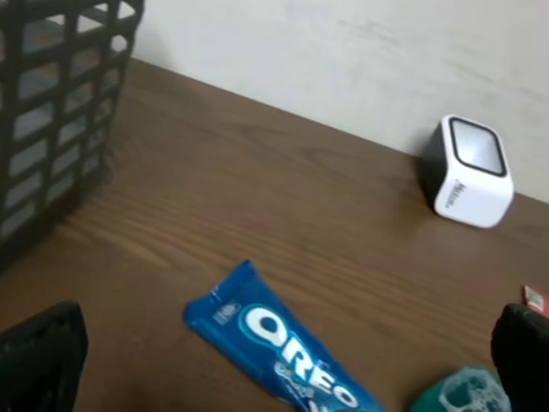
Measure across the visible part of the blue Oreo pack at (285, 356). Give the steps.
Actual span ≈ 4.4 cm
Endpoints: (257, 382), (310, 334)
Span in pixels = √((310 − 257)² + (382 − 334)²) = 72 px
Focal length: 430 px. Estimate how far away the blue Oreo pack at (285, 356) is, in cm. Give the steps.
Distance from the camera = focal length × actual span / span in pixels = 430 × 4.4 / 72 = 26.3 cm
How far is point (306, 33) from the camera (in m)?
0.56
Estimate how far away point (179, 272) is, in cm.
31.4
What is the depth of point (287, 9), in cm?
55.1
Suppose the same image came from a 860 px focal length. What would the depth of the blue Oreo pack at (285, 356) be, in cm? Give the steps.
Distance from the camera = focal length × actual span / span in pixels = 860 × 4.4 / 72 = 52.6 cm
